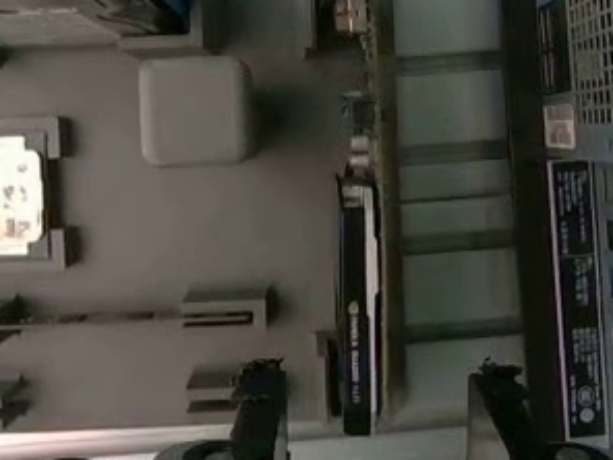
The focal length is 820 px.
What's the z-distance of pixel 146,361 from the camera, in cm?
36.5 cm.
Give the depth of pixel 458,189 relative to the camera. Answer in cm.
36.2 cm.
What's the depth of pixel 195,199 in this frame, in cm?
35.8 cm.
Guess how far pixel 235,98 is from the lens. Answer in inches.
8.4 in.
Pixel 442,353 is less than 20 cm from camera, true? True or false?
False.
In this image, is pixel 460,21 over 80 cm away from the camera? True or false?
False.
